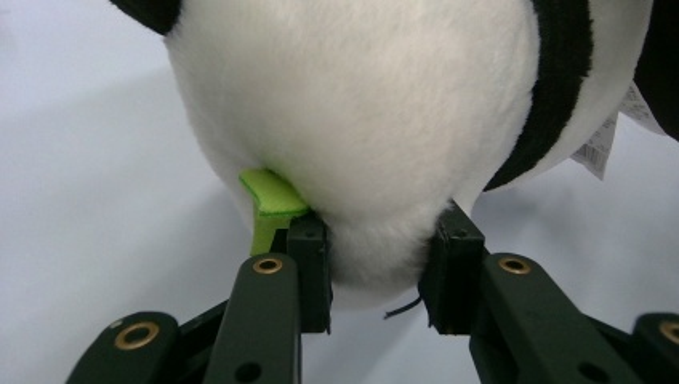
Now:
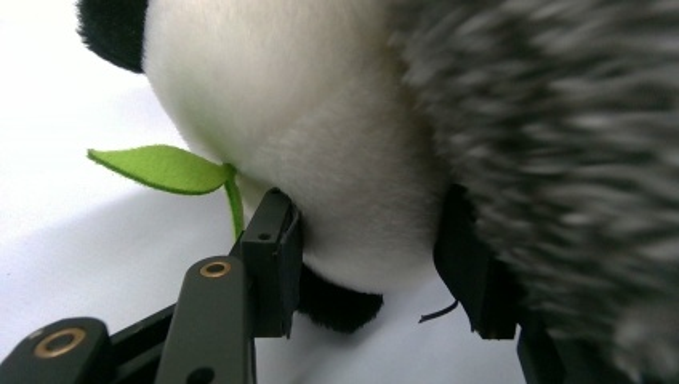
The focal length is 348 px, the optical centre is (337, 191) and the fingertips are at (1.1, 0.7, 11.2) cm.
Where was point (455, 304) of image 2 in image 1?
[417, 301]
